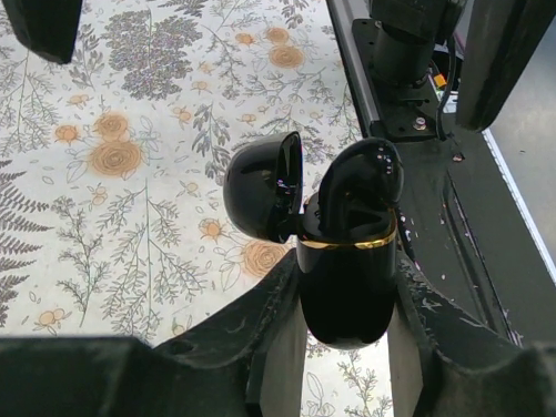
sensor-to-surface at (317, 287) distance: 10.2 cm
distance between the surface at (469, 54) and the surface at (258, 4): 56.0 cm
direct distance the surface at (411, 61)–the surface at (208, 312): 31.8 cm
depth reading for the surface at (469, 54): 9.6 cm
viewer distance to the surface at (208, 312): 37.6 cm
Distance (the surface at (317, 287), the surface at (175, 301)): 29.7 cm
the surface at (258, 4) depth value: 60.6 cm
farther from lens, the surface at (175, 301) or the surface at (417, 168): the surface at (417, 168)
